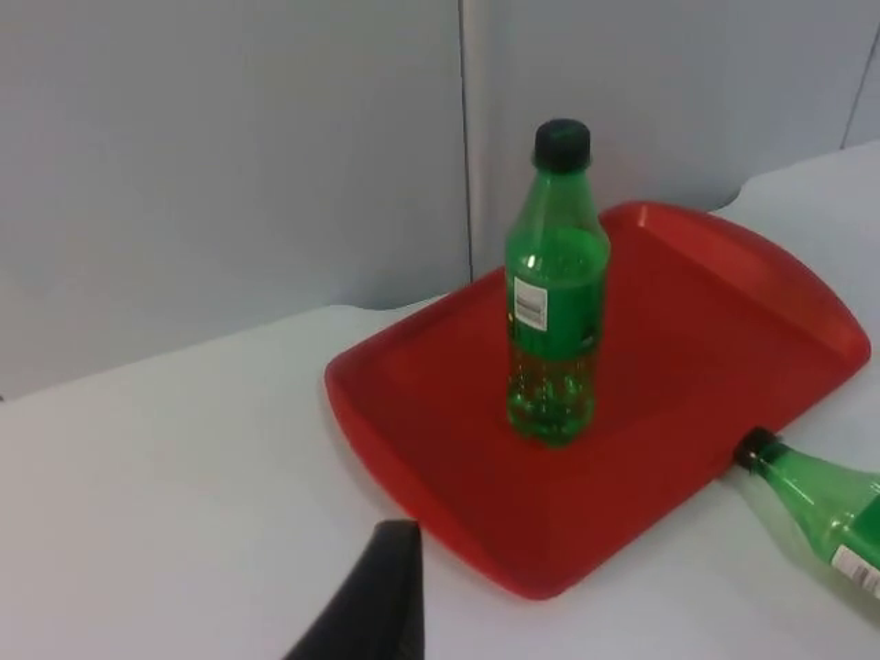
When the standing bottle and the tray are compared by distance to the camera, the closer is the standing bottle.
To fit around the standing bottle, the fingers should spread 5.8 centimetres.
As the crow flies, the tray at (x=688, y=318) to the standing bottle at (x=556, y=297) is 23.6 centimetres.
